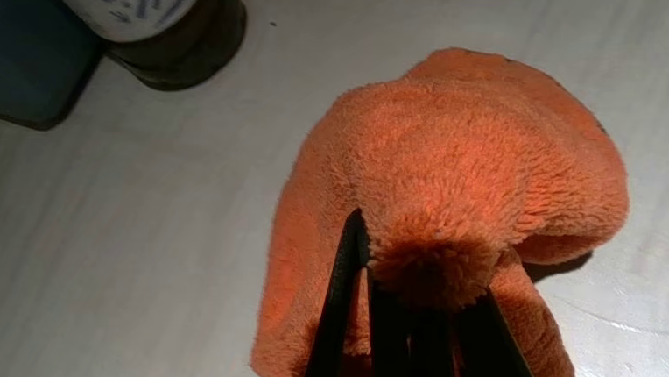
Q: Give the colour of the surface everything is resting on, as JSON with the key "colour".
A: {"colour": "light grey"}
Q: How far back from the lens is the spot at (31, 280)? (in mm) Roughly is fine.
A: About 249 mm
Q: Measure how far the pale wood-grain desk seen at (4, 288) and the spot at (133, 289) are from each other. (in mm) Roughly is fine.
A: About 66 mm
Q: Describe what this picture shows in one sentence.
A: Dark gripper fingers are at a fluffy orange cloth on a pale surface, with part of a dark-based container and a dark object with a rounded corner at the top left.
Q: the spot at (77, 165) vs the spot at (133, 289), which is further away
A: The spot at (77, 165)
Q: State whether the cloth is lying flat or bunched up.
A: Bunched up
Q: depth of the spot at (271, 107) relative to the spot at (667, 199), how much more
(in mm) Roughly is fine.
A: About 60 mm
